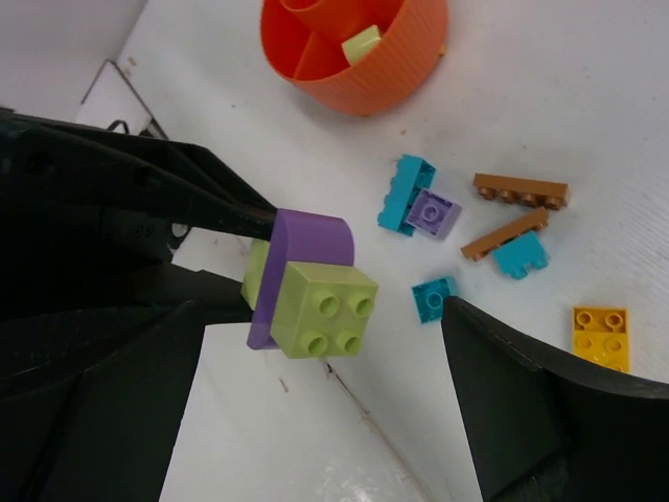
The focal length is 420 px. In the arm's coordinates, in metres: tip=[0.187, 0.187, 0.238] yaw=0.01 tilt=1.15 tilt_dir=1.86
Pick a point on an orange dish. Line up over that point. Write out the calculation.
Orange dish: pixel (395, 58)
Where the gripper would land: (322, 307)
Gap right in the image ≈ -0.023 m (measured parallel to the ground, though from here the point appears right of the landing spot)
Gap up in the image ≈ 0.195 m
Image right, in the arm's axes = (cos(yaw), sin(yaw)) = (cos(0.01), sin(0.01)) = (1.000, 0.010)
Image up, in the arm's axes = (-sin(yaw), cos(yaw)) = (-0.010, 1.000)
Move = gap right * image right + gap up * image up = -0.023 * (1.000, 0.010) + 0.195 * (-0.010, 1.000) = (-0.025, 0.195) m
Target = tip + move = (0.187, 0.187) + (-0.025, 0.195) = (0.162, 0.382) m
Length of the move = sqrt((-0.025)^2 + 0.195^2) = 0.197 m
Lined up before moving (within 0.02 m)? 0.197 >= 0.02, so no
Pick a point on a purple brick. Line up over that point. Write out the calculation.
Purple brick: pixel (433, 213)
Where the gripper would land: (322, 307)
Gap right in the image ≈ -0.023 m (measured parallel to the ground, though from here the point appears right of the landing spot)
Gap up in the image ≈ 0.089 m
Image right, in the arm's axes = (cos(yaw), sin(yaw)) = (cos(0.01), sin(0.01)) = (1.000, 0.010)
Image up, in the arm's axes = (-sin(yaw), cos(yaw)) = (-0.010, 1.000)
Move = gap right * image right + gap up * image up = -0.023 * (1.000, 0.010) + 0.089 * (-0.010, 1.000) = (-0.024, 0.089) m
Target = tip + move = (0.187, 0.187) + (-0.024, 0.089) = (0.163, 0.276) m
Length of the move = sqrt((-0.024)^2 + 0.089^2) = 0.092 m
Lined up before moving (within 0.02 m)? 0.092 >= 0.02, so no
